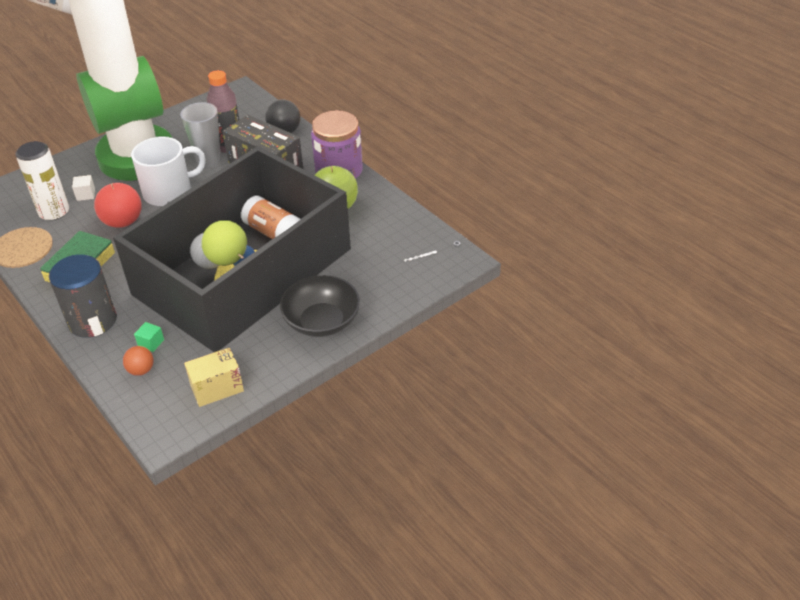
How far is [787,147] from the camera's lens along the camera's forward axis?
3148 mm

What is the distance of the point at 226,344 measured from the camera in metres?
1.377

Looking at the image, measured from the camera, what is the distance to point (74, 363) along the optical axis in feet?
4.455

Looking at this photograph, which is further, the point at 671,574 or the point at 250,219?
the point at 671,574

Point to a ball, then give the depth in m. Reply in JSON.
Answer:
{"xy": [138, 360], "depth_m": 1.309}

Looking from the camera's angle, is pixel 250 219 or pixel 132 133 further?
pixel 132 133

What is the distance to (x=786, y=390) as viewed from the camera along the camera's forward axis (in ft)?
7.831

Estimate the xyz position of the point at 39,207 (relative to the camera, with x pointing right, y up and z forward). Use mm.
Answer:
(-618, 159, 1575)

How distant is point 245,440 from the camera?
2309 mm

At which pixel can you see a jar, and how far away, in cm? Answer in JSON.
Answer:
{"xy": [337, 142], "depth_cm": 159.1}

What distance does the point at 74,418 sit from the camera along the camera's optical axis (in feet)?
7.778

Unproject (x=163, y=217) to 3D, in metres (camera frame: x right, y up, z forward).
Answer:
(-0.367, 0.128, 1.427)

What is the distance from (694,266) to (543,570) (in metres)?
1.132

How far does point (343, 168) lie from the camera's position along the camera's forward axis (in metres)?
1.572

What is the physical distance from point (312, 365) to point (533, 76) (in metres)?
2.449

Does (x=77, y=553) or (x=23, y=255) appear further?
(x=77, y=553)

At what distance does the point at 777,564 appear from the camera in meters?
2.035

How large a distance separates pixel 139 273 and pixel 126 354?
13.7 centimetres

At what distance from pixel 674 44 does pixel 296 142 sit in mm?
2504
